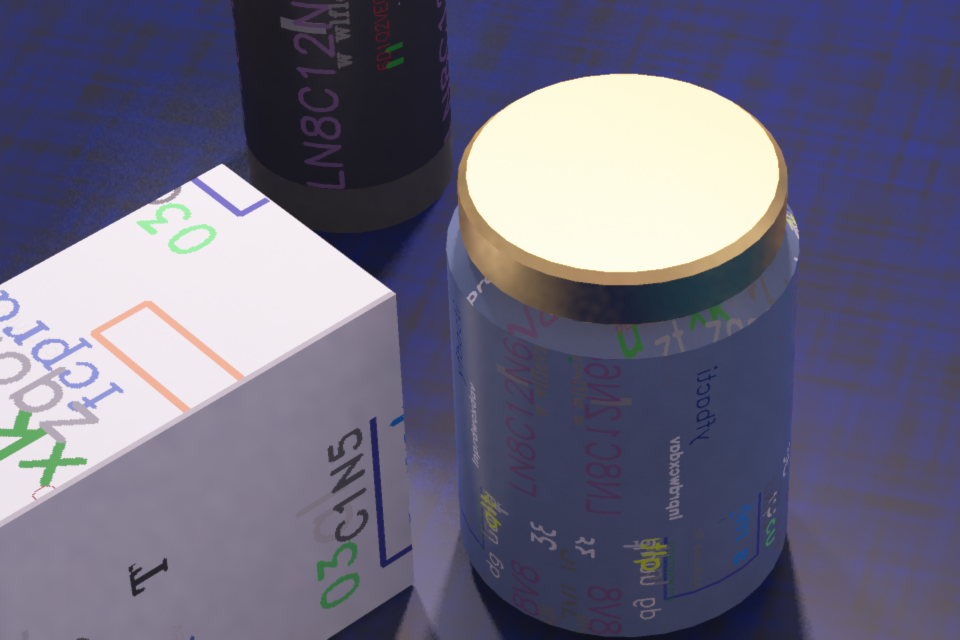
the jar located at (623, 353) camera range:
69 centimeters
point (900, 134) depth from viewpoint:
89 centimeters
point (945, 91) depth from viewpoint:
90 centimeters
